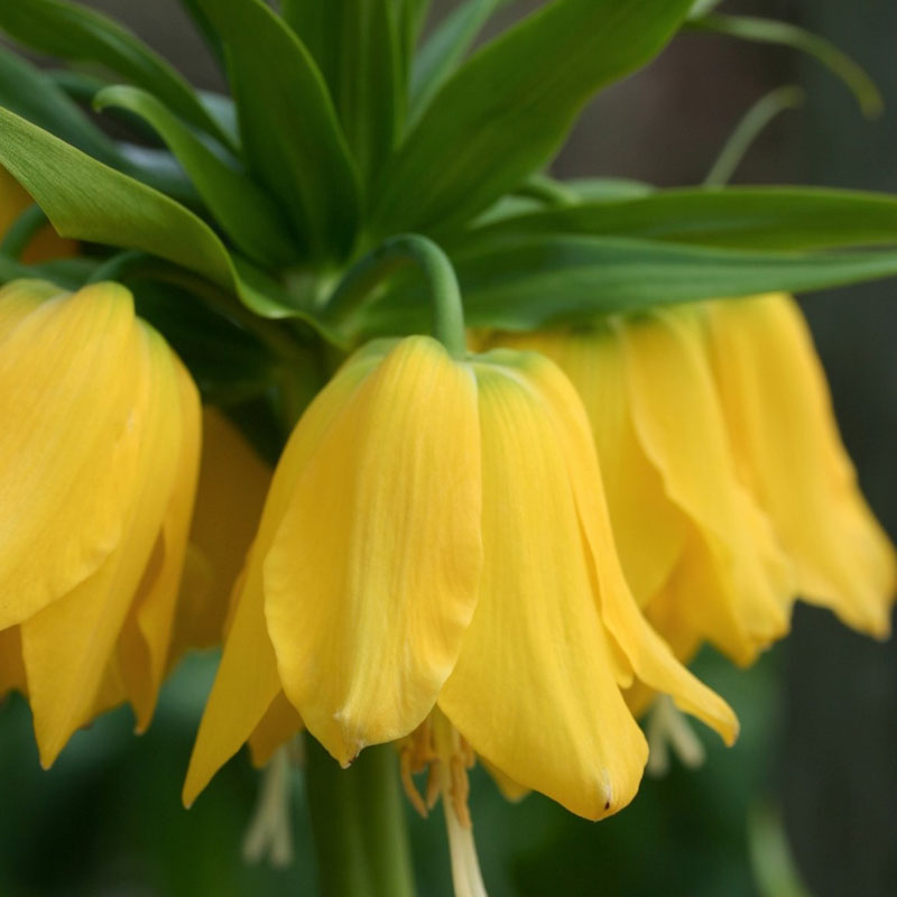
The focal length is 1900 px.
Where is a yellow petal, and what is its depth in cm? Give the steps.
Pixel: (539, 622)
Endpoints: (499, 353), (573, 811)
Apparent size = √((573 − 499)² + (811 − 353)²) = 464 px
Physical size ≈ 5.4 cm
Depth = focal length × physical size / apparent size = 1900 × 5.4 / 464 = 22.1 cm
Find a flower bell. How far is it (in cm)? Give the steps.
Pixel: (444, 588)
Endpoints: (327, 386), (588, 816)
Apparent size = √((588 − 327)² + (816 − 386)²) = 503 px
Physical size ≈ 5.9 cm
Depth = focal length × physical size / apparent size = 1900 × 5.9 / 503 = 22.3 cm
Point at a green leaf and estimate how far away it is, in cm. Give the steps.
Pixel: (215, 181)
Endpoints: (119, 86), (292, 261)
Apparent size = √((292 − 119)² + (261 − 86)²) = 246 px
Physical size ≈ 3.3 cm
Depth = focal length × physical size / apparent size = 1900 × 3.3 / 246 = 25.5 cm
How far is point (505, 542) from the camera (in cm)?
22.6
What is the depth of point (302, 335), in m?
0.261
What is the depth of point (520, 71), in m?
0.251
